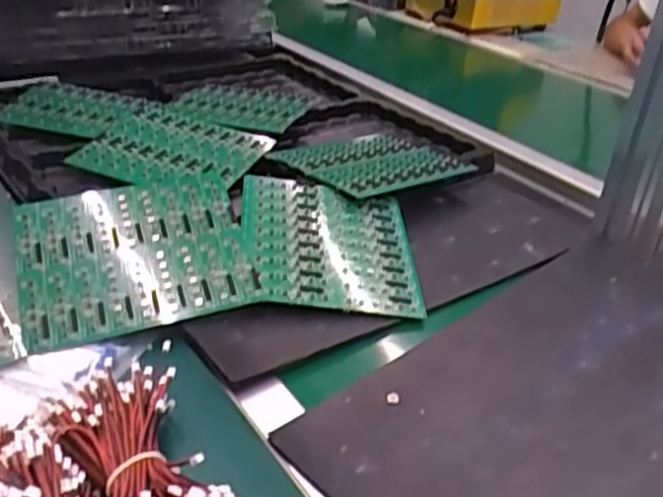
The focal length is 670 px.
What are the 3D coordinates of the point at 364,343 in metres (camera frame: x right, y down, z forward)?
(0.029, 0.082, 0.583)

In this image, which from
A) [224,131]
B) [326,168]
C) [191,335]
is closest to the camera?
[191,335]

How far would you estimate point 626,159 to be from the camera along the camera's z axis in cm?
71.5

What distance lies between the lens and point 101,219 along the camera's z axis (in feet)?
2.058

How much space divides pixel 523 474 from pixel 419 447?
0.240 ft

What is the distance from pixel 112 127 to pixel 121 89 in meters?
0.211

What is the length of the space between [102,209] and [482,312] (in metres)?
0.368

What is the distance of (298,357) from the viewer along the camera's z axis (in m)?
0.559

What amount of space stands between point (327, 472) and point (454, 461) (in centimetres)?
9.0

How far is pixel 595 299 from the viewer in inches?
25.57

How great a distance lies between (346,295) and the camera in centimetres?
61.5

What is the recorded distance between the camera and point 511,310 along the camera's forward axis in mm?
627

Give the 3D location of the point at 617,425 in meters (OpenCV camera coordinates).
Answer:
(0.220, 0.136, 0.517)

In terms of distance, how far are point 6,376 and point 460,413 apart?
0.347 metres

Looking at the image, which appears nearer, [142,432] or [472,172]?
[142,432]

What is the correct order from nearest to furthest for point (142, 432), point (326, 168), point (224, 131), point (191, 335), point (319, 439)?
point (142, 432)
point (319, 439)
point (191, 335)
point (326, 168)
point (224, 131)

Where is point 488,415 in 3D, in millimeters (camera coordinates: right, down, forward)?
(120, 128, 514)

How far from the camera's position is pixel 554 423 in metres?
0.514

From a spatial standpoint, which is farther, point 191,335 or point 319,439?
point 191,335

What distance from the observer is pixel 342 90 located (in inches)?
42.79

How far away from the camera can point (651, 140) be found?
2.282ft

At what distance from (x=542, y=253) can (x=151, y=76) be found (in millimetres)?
701

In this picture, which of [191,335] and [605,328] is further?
[605,328]
